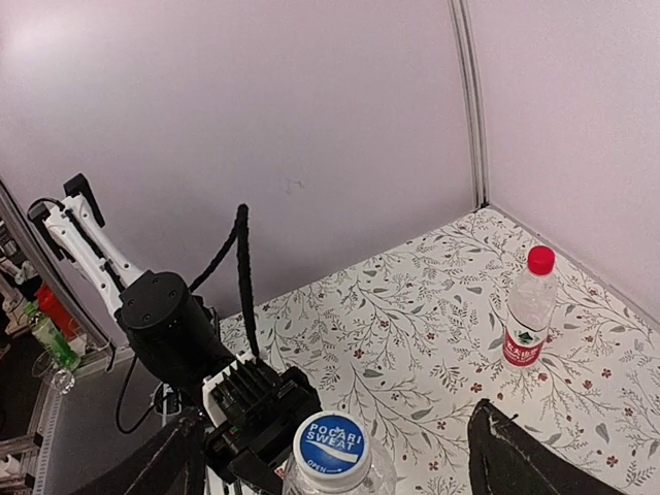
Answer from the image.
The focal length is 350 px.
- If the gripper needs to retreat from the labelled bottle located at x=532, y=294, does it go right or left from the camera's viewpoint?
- Left.
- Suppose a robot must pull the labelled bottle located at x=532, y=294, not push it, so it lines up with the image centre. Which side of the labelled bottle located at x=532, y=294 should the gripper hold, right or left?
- Left.
